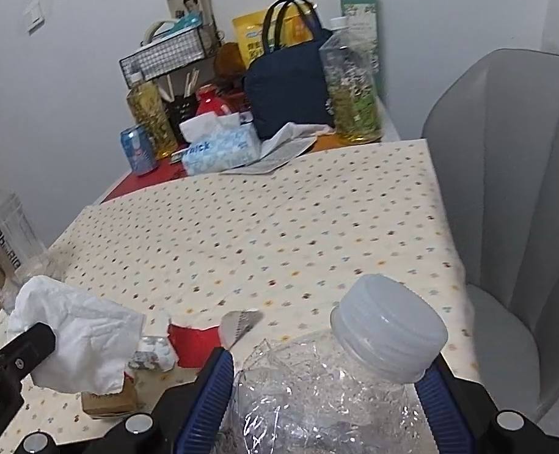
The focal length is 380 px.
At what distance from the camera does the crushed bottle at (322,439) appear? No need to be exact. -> about 10 centimetres
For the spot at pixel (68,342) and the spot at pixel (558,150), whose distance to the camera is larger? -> the spot at pixel (558,150)
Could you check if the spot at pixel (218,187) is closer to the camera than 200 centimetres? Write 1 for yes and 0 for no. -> 1
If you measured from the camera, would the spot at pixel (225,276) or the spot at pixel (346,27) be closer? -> the spot at pixel (225,276)
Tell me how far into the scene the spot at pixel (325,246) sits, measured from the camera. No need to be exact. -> about 42 centimetres
